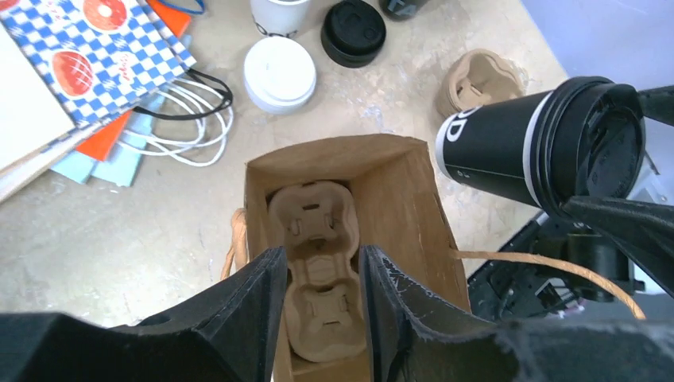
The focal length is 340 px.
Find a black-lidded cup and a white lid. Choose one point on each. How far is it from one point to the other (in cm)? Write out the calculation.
Black-lidded cup: pixel (541, 147), depth ≈ 19.0 cm
White lid: pixel (279, 69), depth ≈ 42.0 cm
Difference in the image plane ≈ 22.8 cm
Depth difference = 42.0 − 19.0 = 23.0 cm
Straight-line distance = √(difference in the image plane² + depth difference²) = √(22.8² + 23.0²) = 32.4 cm
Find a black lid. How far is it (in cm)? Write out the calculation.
Location: (354, 27)
Edge pixels: (325, 19), (380, 47)
Size in the image = √((380 − 325)² + (47 − 19)²) = 62 px
Real size ≈ 8.3 cm
Distance from the camera = focal length × real size ÷ size in the image = 340 × 8.3 ÷ 62 = 45.5 cm
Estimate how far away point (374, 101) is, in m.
0.497
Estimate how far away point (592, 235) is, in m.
0.419
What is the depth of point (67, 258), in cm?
38.6
